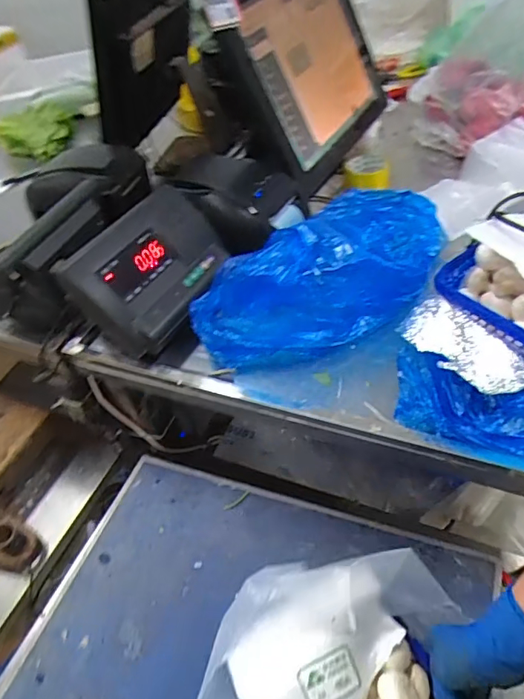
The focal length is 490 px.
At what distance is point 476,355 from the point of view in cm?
52.9

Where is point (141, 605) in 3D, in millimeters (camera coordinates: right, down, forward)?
(-174, 369, 708)

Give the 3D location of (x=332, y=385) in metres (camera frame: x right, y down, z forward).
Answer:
(0.098, 0.050, 0.685)

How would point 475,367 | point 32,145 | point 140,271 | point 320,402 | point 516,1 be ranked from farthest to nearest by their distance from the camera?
1. point 32,145
2. point 516,1
3. point 140,271
4. point 320,402
5. point 475,367

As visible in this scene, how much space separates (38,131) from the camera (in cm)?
138.3

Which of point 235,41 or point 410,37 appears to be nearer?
point 235,41

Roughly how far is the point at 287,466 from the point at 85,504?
18.98 inches

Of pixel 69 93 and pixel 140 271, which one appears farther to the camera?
pixel 69 93

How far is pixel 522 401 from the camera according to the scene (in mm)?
546

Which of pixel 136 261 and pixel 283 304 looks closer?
pixel 283 304

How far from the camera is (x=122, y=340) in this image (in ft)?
2.373

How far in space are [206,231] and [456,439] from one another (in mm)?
506

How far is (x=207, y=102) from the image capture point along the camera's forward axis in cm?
125.5

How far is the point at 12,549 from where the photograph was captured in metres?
0.828

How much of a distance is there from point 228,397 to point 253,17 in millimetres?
636

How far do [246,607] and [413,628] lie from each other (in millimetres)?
177

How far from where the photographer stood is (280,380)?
69.9 centimetres

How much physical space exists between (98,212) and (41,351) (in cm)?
25.7

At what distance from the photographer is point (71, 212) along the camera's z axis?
82.2 centimetres

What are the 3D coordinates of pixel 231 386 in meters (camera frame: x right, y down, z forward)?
(-0.042, 0.052, 0.684)

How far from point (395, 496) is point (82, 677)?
70.7cm

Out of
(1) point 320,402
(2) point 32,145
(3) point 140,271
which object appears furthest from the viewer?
(2) point 32,145

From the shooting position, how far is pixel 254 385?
0.691m
